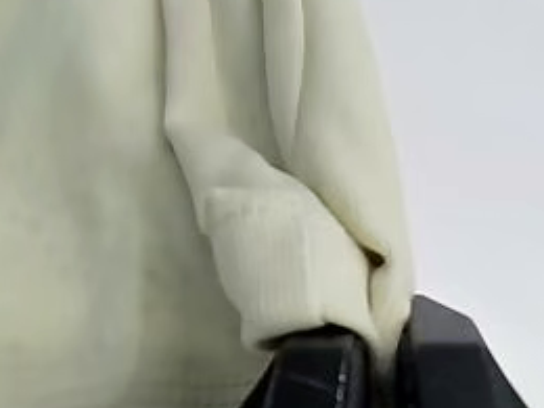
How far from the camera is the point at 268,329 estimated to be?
83 millimetres

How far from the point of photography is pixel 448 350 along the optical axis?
2.81 inches

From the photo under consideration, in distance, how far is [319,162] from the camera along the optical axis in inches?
4.19

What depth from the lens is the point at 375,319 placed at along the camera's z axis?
8.2 centimetres

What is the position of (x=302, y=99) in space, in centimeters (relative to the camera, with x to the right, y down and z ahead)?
(0.6, -1.9, 12.0)

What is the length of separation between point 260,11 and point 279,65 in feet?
0.10

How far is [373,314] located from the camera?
83 millimetres

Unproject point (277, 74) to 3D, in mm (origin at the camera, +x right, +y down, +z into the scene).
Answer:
(2, -26, 135)

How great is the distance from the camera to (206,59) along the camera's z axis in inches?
6.54

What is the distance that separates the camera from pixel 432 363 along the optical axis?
7.0cm

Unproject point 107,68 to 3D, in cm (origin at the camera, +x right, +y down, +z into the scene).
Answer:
(-4.1, -3.4, 17.9)

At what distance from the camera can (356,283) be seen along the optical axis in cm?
8.6

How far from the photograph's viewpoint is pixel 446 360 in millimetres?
70
